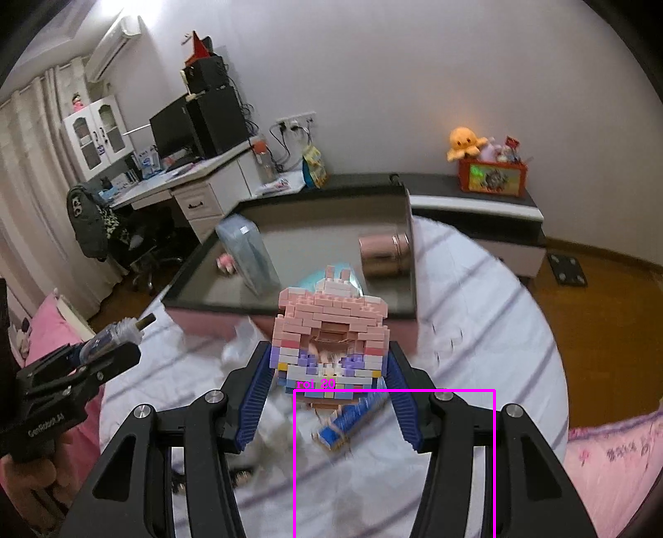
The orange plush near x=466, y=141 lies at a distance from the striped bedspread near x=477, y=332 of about 104 cm.
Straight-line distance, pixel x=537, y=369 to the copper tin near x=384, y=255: 20 cm.
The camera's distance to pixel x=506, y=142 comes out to 89 cm.
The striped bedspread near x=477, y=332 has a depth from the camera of 21 cm.
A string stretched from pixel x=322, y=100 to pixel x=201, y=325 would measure 131 cm.
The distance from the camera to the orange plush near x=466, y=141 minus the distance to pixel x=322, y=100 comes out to -23 cm.
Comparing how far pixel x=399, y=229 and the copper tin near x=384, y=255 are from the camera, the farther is pixel x=399, y=229.
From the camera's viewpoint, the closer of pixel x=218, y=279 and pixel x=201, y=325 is pixel x=201, y=325.
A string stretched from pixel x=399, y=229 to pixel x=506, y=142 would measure 114 cm.
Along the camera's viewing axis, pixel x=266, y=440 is 15 cm out.
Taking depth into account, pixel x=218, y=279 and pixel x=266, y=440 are 26 cm apart.
